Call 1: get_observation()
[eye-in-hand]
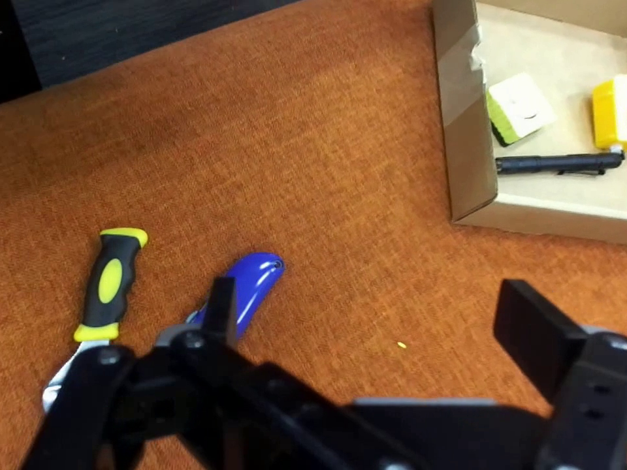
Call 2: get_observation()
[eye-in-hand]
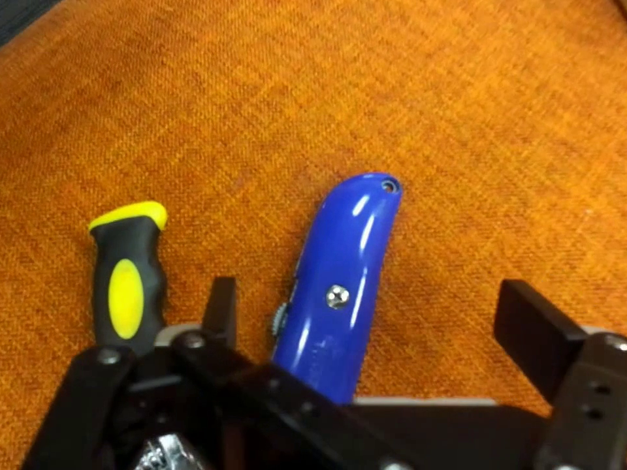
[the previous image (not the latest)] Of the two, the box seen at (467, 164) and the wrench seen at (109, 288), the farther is the box.
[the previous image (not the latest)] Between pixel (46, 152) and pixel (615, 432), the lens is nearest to pixel (615, 432).
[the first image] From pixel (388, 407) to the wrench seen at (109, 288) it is 8.9 inches.
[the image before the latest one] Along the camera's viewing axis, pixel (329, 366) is 12.7 inches out.
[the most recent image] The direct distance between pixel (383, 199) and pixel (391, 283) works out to 1.3 inches.
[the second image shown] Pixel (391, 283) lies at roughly 7.3 inches from the camera.
